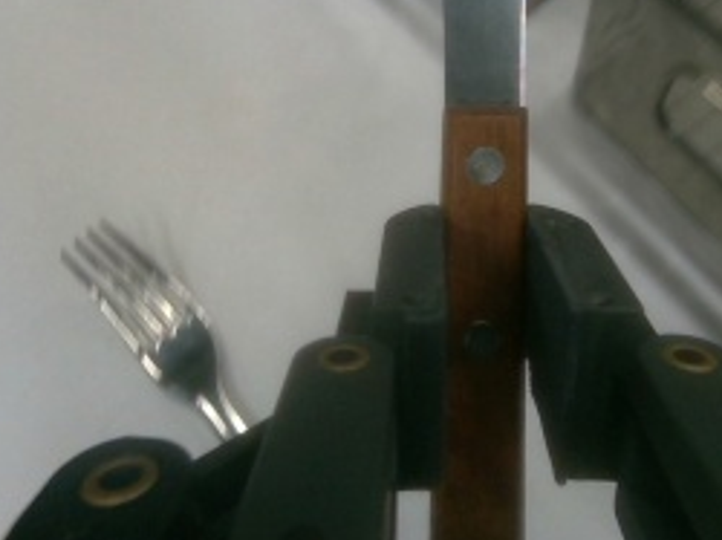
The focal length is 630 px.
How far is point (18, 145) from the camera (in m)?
0.234
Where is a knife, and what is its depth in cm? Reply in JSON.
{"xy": [483, 417], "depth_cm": 8.9}
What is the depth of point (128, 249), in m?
0.218
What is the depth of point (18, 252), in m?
0.221
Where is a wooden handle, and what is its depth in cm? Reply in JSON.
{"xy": [480, 495], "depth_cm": 8.9}
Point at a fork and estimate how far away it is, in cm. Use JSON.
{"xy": [154, 310], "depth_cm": 21.0}
